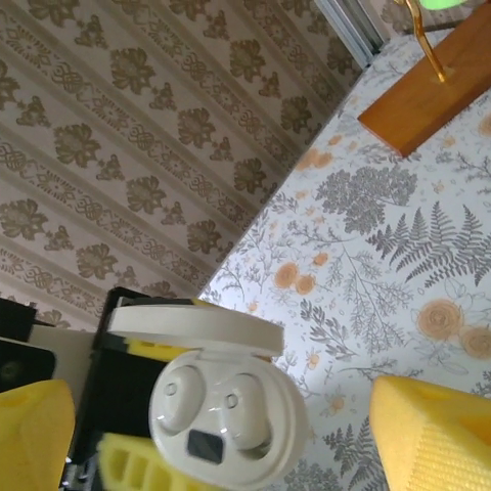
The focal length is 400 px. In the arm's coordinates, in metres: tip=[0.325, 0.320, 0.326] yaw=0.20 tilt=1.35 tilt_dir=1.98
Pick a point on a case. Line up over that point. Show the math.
Case: pixel (229, 419)
Spot straight below the gripper: right of the picture
Offset right in the picture ≈ -0.022 m
Offset up in the picture ≈ 0.009 m
Picture right, in the arm's axes = (cos(yaw), sin(yaw)) = (cos(0.20), sin(0.20)) = (0.980, 0.199)
Picture up, in the arm's axes = (-sin(yaw), cos(yaw)) = (-0.199, 0.980)
Move = offset right × picture right + offset up × picture up = -0.022 × (0.980, 0.199) + 0.009 × (-0.199, 0.980) = (-0.023, 0.004) m
Goal = tip + move = (0.325, 0.320) + (-0.023, 0.004) = (0.302, 0.324) m
Distance to move = √((-0.023)² + 0.004²) = 0.023 m
Lined up already (within 0.02 m)? 0.023 ≥ 0.02, so no
